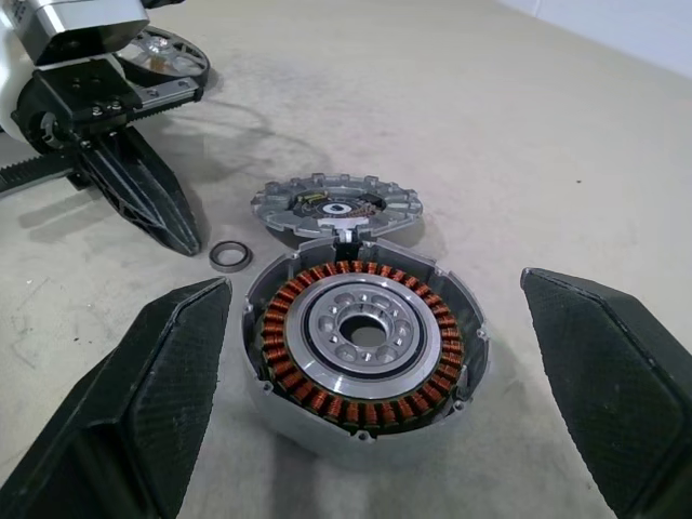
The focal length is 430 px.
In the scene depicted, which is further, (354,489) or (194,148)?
(194,148)

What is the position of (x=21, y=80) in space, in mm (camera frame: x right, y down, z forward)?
(-145, -80, 190)

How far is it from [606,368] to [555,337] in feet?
0.055

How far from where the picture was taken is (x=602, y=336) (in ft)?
0.238

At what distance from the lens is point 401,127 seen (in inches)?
13.98

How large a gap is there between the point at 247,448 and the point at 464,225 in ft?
0.580

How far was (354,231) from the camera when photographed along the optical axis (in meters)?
0.194

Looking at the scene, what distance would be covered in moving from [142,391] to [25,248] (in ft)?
0.676

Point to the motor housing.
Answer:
(366, 347)

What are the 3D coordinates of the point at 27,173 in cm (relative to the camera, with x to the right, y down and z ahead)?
(-15.1, -4.0, 20.2)

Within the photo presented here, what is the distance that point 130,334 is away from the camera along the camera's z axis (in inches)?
2.77

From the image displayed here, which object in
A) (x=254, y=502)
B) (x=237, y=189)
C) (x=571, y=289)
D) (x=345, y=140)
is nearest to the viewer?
(x=571, y=289)

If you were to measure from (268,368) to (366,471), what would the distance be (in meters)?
0.050

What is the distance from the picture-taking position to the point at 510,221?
268 millimetres

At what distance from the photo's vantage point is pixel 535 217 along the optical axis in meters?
0.273

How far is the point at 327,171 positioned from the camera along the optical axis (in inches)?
11.64

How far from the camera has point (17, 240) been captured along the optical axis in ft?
0.720

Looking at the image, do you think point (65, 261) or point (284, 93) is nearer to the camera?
point (65, 261)
